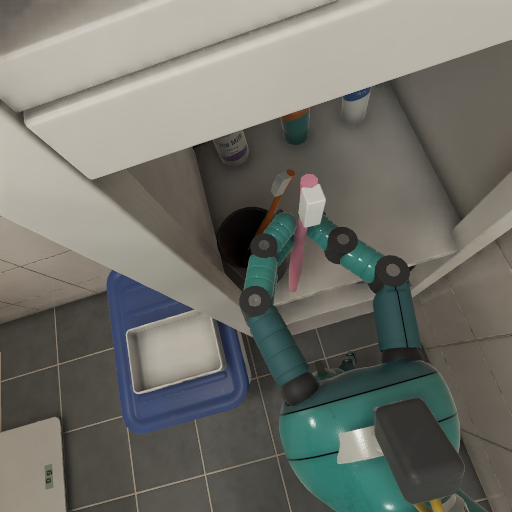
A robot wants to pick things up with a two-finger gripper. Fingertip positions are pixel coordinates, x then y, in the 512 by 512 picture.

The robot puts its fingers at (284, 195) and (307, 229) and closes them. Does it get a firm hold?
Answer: No

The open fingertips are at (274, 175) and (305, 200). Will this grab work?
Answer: Yes

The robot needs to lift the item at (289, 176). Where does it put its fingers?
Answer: [[263, 189], [304, 194]]

